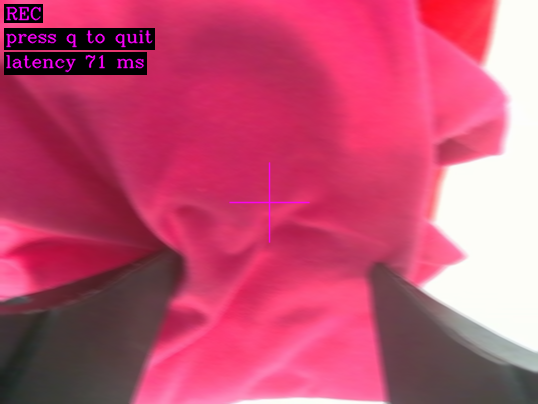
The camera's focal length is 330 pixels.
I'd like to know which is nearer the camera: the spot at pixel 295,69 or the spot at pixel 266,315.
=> spot at pixel 295,69
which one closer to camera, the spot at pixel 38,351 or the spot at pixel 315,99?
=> spot at pixel 38,351
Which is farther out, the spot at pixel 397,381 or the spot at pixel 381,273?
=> spot at pixel 381,273
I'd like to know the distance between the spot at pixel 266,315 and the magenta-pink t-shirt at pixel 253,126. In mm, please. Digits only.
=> 83
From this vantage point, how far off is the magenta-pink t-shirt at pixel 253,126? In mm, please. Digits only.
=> 112
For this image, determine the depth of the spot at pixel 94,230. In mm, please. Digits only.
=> 125
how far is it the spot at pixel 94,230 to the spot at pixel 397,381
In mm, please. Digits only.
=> 119
